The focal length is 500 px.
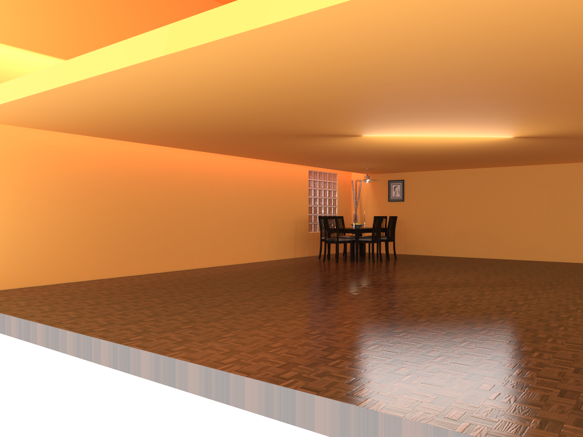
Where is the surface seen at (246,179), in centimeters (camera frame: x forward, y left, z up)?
(855, 76, 66)

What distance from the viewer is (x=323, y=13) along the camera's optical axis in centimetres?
228

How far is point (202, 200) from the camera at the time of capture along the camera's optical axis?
7750mm

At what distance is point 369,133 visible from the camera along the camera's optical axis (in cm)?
558

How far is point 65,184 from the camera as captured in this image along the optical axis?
600 cm

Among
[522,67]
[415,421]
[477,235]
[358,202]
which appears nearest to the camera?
[415,421]

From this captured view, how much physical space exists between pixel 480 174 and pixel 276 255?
418 cm

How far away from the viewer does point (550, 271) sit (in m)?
7.28

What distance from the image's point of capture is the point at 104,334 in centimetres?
339

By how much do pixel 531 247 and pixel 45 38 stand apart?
8.29m

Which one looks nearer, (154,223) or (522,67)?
(522,67)

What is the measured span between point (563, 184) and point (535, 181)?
451 millimetres

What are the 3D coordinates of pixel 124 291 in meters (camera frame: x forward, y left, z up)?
(5.37, 1.77, -0.77)

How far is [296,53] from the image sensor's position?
9.30ft

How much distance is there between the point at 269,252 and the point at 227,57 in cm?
632

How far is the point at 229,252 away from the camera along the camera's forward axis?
27.0 feet

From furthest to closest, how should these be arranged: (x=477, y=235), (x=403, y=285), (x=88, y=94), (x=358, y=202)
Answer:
(x=358, y=202) > (x=477, y=235) > (x=403, y=285) > (x=88, y=94)

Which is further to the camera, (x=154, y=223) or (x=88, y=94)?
(x=154, y=223)

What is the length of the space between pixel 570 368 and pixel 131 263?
545cm

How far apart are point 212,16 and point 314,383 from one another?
6.34 ft

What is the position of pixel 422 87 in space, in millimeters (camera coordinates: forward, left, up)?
(3582, -931, 931)

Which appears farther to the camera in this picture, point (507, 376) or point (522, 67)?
point (522, 67)

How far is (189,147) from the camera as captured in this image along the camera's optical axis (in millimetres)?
6749
